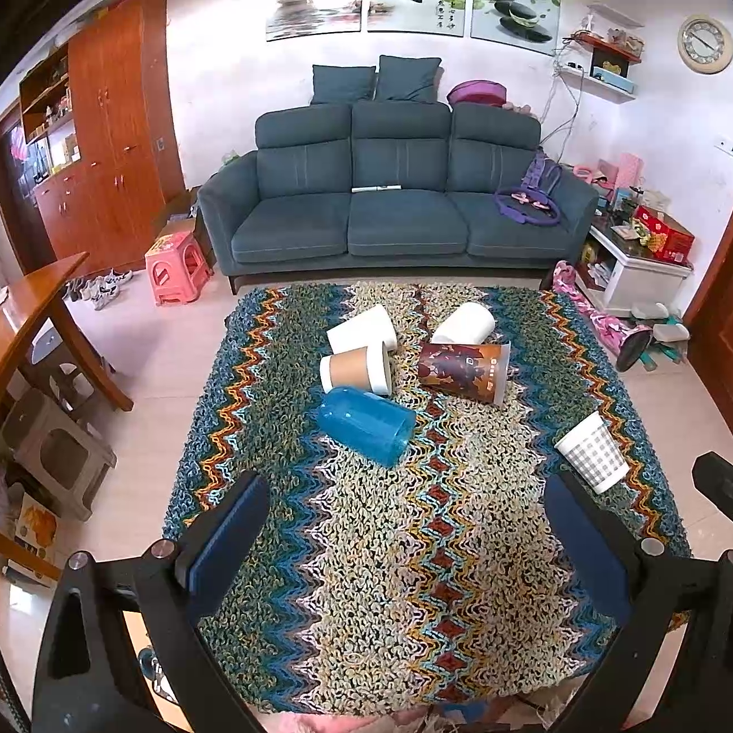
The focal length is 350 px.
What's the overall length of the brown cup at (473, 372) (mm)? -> Somewhere around 112 mm.
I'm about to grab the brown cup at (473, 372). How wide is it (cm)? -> 6.4 cm, roughly.
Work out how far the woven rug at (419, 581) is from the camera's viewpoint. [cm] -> I'd say 30.7 cm.
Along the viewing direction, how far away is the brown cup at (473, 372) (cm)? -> Roughly 41.8 cm.
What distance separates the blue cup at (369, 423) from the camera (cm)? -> Roughly 36.7 cm.
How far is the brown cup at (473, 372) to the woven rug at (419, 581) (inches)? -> Roughly 9.8 in.
